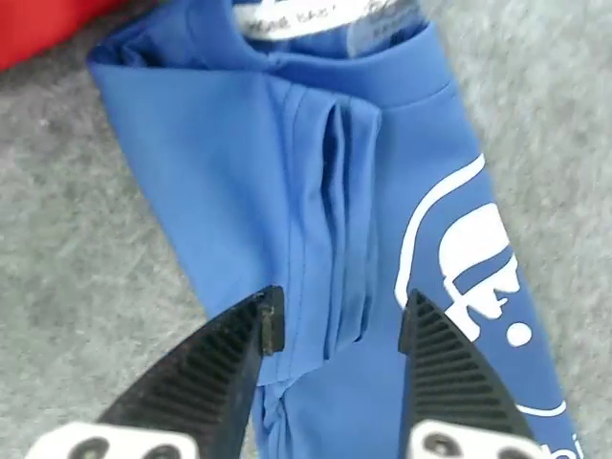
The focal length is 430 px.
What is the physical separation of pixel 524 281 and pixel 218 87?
0.519 feet

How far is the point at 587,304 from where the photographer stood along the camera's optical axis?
21.3 centimetres

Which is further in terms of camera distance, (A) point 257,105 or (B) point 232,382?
(A) point 257,105

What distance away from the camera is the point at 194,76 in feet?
0.524

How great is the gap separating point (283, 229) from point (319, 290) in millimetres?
28

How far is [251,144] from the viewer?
16.8 centimetres

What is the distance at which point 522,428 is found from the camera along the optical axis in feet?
0.255

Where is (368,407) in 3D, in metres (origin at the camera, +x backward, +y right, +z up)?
(-0.214, 0.033, -0.090)

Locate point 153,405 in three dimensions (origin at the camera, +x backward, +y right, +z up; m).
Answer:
(-0.083, -0.028, -0.034)

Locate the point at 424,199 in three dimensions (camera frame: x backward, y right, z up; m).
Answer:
(-0.184, 0.052, 0.011)

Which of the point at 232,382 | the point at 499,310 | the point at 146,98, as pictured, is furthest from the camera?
the point at 499,310

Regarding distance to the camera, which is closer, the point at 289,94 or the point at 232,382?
the point at 232,382

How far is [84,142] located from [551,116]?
7.55 inches

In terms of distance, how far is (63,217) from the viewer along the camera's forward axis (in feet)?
0.590

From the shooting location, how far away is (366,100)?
17.1cm

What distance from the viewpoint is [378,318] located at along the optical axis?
0.197m

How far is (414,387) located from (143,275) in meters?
0.137

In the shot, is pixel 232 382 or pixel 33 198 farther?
pixel 33 198

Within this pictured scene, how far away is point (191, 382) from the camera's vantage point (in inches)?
3.58

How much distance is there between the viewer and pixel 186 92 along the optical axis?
16.0cm

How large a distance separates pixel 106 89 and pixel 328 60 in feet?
0.270

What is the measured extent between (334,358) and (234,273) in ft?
0.224

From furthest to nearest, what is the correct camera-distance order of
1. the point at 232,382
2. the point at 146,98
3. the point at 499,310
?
the point at 499,310 > the point at 146,98 > the point at 232,382
